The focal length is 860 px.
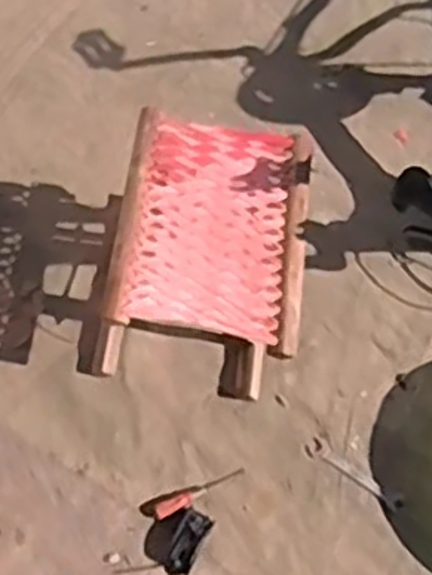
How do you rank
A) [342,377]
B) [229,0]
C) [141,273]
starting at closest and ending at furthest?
[141,273] < [342,377] < [229,0]

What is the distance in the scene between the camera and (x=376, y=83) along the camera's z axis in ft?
5.183

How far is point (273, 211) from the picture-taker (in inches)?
45.98

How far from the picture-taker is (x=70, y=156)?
1481 mm

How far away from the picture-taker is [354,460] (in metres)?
1.373

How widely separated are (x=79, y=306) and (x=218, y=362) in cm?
24.2

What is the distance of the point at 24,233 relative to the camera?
4.662 feet

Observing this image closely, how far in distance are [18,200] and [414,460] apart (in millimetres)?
754

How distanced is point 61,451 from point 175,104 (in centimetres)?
63.1

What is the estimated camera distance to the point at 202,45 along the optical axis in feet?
5.181

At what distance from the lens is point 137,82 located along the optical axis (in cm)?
153.3

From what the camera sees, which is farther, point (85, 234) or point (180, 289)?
point (85, 234)

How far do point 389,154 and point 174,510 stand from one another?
2.318ft

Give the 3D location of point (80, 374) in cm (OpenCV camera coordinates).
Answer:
(-21.1, 13.3, 135.3)

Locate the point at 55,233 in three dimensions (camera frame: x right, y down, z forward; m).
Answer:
(-0.268, -0.090, 1.423)

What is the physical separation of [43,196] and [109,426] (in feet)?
1.323

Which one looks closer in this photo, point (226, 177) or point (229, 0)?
point (226, 177)

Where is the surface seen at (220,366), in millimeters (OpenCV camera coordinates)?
(5, 121, 1384)

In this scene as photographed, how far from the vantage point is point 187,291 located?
1.124m

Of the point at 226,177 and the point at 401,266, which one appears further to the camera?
the point at 401,266

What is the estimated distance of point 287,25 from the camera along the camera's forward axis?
1.592 meters

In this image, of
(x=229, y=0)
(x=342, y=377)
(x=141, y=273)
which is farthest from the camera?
(x=229, y=0)

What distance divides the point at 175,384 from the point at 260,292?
11.89 inches
